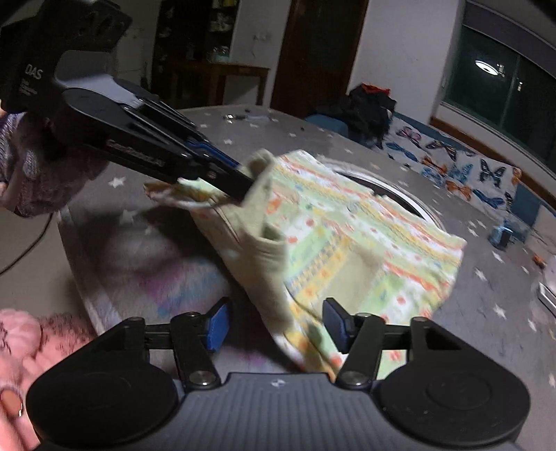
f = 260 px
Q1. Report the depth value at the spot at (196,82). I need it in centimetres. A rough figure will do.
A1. ~311 centimetres

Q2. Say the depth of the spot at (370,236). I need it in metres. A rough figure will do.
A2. ~0.30 metres

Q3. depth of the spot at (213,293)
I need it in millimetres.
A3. ~197 millimetres

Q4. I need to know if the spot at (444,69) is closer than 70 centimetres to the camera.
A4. no

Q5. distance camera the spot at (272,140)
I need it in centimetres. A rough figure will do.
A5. ~52 centimetres

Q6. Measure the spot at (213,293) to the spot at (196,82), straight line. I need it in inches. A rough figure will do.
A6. ~153 inches

